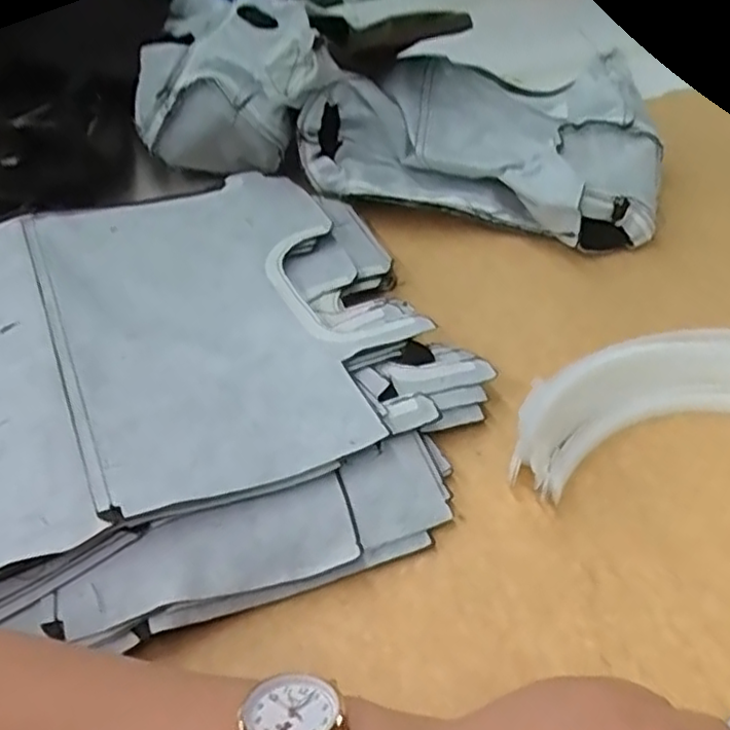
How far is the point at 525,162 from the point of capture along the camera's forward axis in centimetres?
49.1

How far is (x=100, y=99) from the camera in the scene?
2.224ft

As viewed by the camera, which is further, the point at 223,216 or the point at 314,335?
the point at 223,216

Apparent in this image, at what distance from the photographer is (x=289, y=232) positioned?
1.584ft

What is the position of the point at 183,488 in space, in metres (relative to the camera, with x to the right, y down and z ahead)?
(-0.080, 0.054, 0.305)

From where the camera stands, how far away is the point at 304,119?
0.53m

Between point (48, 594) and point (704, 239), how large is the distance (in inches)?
18.48

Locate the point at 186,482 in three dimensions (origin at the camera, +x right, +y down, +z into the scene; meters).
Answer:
(-0.079, 0.052, 0.308)

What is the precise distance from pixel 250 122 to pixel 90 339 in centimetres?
22.4

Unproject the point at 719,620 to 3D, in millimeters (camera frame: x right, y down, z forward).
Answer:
(145, 104, 283)

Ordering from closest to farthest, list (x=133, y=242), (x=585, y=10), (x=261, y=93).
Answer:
1. (x=133, y=242)
2. (x=261, y=93)
3. (x=585, y=10)

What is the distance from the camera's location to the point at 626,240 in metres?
0.48

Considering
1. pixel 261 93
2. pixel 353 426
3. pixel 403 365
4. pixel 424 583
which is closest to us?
pixel 424 583

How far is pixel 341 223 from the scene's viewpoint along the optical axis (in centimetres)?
49.6

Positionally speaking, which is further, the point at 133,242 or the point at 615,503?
the point at 133,242

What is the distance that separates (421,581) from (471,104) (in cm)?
40.4

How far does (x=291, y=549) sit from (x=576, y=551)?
127 millimetres

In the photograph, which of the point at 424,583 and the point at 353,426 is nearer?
the point at 424,583

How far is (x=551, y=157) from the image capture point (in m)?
0.49

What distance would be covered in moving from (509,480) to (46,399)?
23.9cm

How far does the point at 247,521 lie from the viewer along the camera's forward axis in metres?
0.31

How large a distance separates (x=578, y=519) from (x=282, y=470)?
14.0cm

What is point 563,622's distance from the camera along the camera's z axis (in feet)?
0.94
